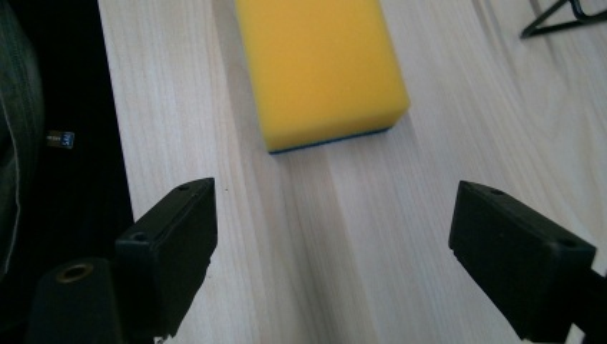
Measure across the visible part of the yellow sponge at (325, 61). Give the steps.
Real size ≈ 6.9 cm
Edge pixels: (250, 77), (393, 48)
Apparent size = √((393 - 250)² + (77 - 48)²) = 146 px
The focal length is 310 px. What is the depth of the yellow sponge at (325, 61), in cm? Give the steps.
Depth = focal length × real size / apparent size = 310 × 6.9 / 146 = 14.7 cm
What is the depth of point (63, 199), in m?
0.256
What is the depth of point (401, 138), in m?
0.174
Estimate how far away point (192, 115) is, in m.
0.172
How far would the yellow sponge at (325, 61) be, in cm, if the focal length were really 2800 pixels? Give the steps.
Depth = focal length × real size / apparent size = 2800 × 6.9 / 146 = 132.3 cm
